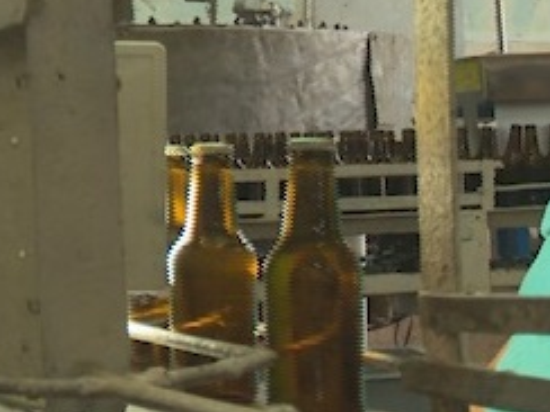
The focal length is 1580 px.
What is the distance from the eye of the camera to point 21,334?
987 mm

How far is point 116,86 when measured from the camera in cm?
94

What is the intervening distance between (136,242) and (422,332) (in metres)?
0.25

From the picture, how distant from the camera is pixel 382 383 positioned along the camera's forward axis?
1.69 m

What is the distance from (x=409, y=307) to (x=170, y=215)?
2376mm

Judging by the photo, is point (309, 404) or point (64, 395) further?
point (309, 404)

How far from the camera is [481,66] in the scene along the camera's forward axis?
404 centimetres

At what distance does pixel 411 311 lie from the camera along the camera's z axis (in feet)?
12.7

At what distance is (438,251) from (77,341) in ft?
1.39

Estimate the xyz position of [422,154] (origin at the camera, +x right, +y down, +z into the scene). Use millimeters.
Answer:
(121, -42, 1286)

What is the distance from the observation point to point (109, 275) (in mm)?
954

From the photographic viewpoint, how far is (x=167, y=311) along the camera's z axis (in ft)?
5.01

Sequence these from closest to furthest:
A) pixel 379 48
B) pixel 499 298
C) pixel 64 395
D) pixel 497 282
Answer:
pixel 64 395 < pixel 499 298 < pixel 497 282 < pixel 379 48

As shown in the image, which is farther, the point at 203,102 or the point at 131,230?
the point at 203,102

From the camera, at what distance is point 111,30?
932 mm

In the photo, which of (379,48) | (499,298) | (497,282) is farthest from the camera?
(379,48)

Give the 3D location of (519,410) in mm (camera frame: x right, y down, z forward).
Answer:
(179, 150, 1145)

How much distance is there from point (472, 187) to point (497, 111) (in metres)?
0.71

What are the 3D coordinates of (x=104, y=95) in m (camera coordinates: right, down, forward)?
(-0.10, -0.06, 0.94)

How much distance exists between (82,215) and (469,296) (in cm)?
37

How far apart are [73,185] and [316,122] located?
341cm

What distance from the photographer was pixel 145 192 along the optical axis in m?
1.23

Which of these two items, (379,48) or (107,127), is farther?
(379,48)
